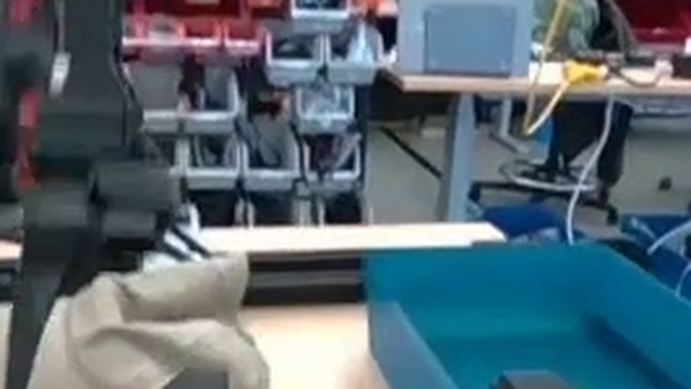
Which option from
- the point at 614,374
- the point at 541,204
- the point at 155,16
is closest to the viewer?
the point at 614,374

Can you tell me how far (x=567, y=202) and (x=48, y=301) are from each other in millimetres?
3142

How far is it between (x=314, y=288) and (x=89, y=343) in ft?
0.714

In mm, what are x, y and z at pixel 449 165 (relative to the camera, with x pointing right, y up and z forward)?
(322, 87, 2721)

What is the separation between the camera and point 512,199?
3373 millimetres

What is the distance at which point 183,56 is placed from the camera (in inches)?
88.19

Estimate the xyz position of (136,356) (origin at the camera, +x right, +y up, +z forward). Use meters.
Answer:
(-0.123, -0.095, 0.481)

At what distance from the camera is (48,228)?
303mm

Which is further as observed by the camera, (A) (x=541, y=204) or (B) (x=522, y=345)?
(A) (x=541, y=204)

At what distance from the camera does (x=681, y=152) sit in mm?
4059

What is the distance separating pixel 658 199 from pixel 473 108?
4.641ft

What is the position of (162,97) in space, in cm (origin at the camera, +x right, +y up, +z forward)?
(-50.6, 26.3, 230.8)

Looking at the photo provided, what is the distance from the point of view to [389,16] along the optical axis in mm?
2406

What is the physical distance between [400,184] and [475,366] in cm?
288.2

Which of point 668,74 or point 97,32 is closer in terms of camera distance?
point 97,32

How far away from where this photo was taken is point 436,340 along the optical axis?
0.610m

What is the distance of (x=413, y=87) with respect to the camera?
2.253 m

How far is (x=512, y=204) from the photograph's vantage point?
3357mm

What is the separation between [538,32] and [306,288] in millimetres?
2084

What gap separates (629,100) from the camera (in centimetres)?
242.4

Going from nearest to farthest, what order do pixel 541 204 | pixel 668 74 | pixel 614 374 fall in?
1. pixel 614 374
2. pixel 668 74
3. pixel 541 204

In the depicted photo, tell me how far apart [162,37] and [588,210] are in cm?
193.0
